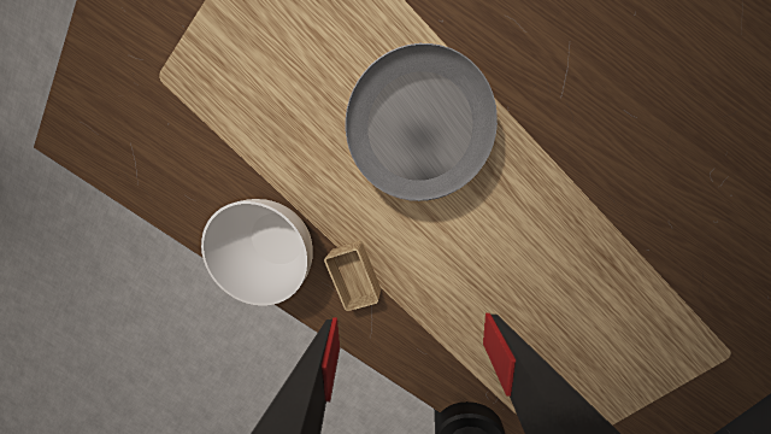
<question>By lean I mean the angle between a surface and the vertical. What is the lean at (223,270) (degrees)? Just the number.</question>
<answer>8</answer>
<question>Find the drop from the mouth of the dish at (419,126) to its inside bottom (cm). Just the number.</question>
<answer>4</answer>
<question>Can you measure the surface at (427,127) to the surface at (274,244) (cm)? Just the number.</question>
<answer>22</answer>
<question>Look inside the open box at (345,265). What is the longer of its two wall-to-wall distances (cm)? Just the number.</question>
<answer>7</answer>
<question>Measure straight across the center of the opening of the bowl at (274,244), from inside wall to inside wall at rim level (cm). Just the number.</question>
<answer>11</answer>
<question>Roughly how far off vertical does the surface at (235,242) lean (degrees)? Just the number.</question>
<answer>35</answer>
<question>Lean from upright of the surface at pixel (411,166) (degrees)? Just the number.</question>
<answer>90</answer>
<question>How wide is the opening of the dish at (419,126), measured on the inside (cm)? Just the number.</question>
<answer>14</answer>
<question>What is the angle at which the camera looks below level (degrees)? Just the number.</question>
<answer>74</answer>
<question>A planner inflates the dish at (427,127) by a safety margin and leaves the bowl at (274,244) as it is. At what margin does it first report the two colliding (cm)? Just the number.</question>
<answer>8</answer>
